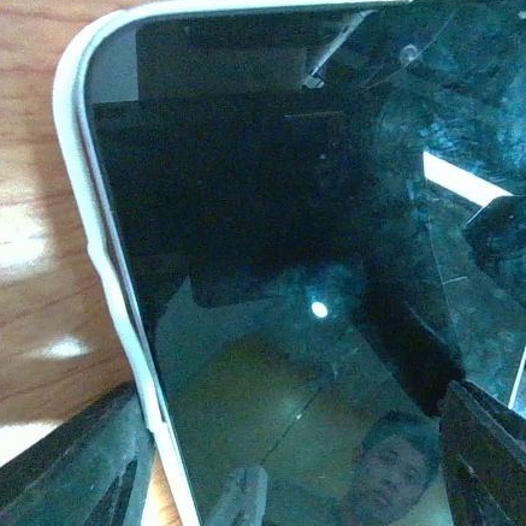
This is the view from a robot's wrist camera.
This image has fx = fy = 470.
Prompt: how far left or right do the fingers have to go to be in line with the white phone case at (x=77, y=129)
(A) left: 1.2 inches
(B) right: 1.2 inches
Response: (A) left: 1.2 inches

